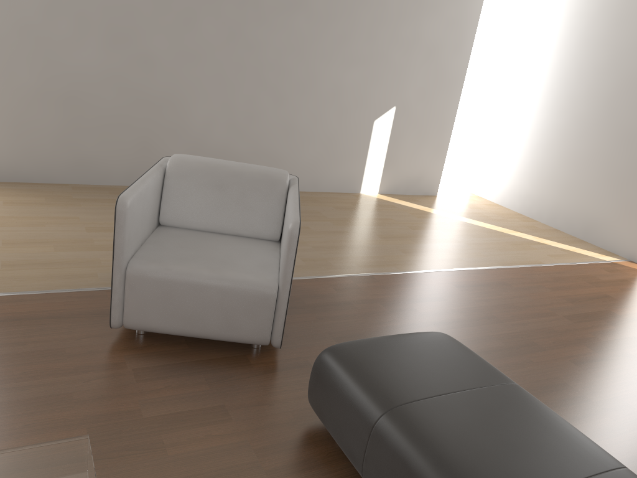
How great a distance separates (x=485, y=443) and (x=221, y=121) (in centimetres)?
389

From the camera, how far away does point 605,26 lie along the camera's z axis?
5.28 m

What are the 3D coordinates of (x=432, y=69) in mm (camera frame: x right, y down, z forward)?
(1173, -1752, 5701)

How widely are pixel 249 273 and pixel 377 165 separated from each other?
3.66m

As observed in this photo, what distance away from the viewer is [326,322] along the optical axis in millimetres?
2934

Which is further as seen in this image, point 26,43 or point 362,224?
point 362,224

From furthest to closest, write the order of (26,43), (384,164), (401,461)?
(384,164) → (26,43) → (401,461)

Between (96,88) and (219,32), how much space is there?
110cm

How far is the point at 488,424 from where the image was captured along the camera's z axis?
1.70 meters

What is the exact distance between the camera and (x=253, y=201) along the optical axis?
285 centimetres

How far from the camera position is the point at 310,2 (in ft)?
15.9

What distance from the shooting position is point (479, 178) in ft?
22.1

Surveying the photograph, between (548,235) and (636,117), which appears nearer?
(636,117)

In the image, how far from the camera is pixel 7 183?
4223 millimetres

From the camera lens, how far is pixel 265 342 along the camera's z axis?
2457mm

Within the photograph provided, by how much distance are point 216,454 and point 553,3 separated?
5.77 meters

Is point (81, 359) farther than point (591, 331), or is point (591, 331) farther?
point (591, 331)

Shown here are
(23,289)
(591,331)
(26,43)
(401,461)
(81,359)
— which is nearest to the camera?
(401,461)

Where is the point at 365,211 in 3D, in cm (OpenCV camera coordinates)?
(44, -25, 517)

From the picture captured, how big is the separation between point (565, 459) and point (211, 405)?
124 centimetres

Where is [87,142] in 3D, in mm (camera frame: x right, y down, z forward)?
(-1855, -772, 4429)

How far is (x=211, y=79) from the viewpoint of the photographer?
470 cm

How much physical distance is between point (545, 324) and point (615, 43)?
10.8ft
